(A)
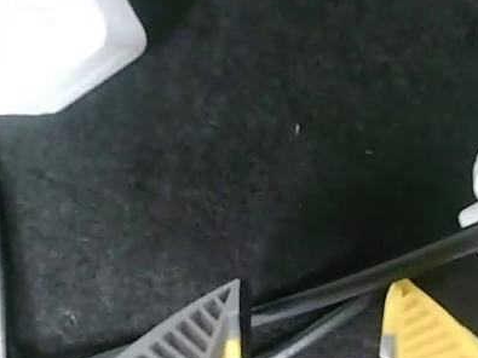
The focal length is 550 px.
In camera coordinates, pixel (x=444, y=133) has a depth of 10.7cm.
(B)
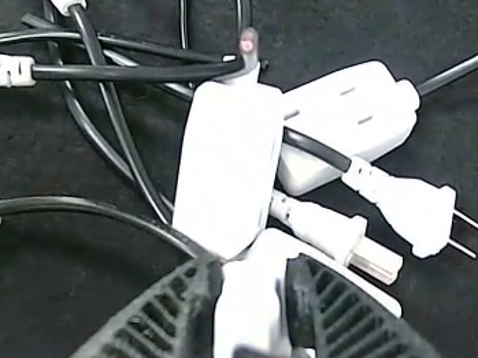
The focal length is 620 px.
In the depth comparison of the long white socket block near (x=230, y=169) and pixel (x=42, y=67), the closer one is the long white socket block near (x=230, y=169).
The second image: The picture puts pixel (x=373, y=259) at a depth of 18.6cm.
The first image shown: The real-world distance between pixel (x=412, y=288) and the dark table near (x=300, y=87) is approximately 4.8cm.
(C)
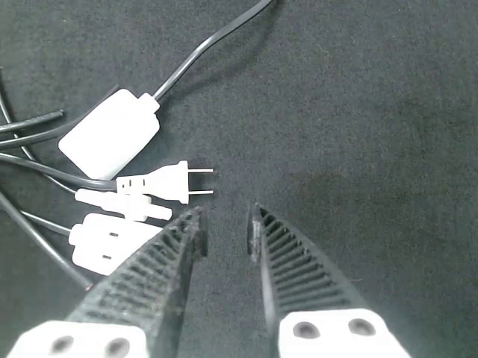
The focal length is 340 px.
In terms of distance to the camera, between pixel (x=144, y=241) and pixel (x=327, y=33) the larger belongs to pixel (x=327, y=33).
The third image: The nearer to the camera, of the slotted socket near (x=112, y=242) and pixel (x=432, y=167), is the slotted socket near (x=112, y=242).
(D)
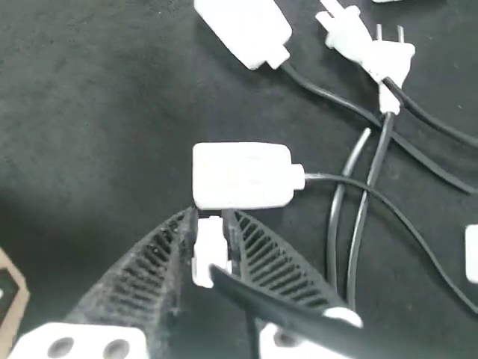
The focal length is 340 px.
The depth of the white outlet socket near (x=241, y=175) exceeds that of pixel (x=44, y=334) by 9.2cm.
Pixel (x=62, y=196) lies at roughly 18.0cm from the camera.
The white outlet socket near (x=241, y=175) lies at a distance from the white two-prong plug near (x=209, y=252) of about 5.5cm.
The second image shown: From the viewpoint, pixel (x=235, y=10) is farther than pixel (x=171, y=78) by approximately 3.6cm.
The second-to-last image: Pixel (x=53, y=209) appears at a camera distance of 19.2cm.
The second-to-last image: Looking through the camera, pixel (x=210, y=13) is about 21.7cm away.
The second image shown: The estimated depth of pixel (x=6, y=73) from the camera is 21.2cm.
